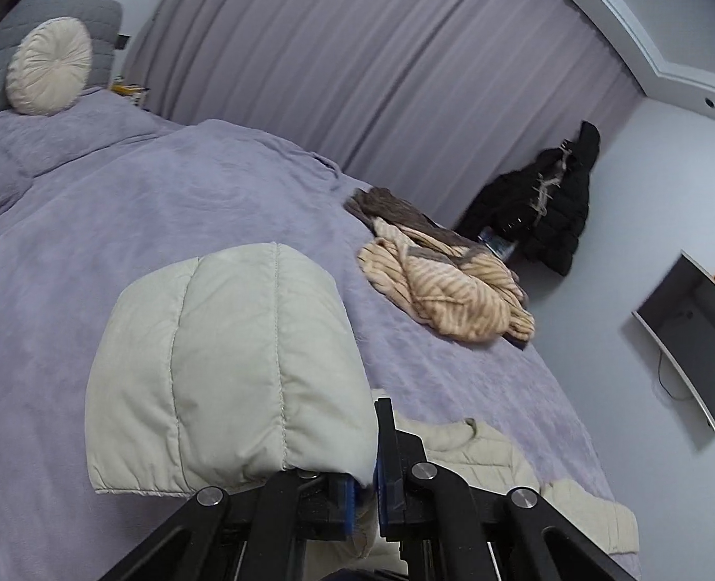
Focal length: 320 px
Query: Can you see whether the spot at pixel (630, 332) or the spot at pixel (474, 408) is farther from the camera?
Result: The spot at pixel (630, 332)
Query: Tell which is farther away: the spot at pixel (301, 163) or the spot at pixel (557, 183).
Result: The spot at pixel (557, 183)
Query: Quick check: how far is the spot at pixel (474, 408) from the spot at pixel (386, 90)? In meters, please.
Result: 1.52 metres
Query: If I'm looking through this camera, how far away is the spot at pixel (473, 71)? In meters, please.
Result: 1.32 metres
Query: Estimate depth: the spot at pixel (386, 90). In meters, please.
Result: 1.39 metres
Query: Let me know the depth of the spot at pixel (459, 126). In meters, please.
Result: 1.51 metres
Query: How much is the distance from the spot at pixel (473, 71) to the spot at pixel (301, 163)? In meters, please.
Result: 1.11 metres
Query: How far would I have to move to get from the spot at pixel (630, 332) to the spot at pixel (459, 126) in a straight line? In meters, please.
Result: 1.39 metres
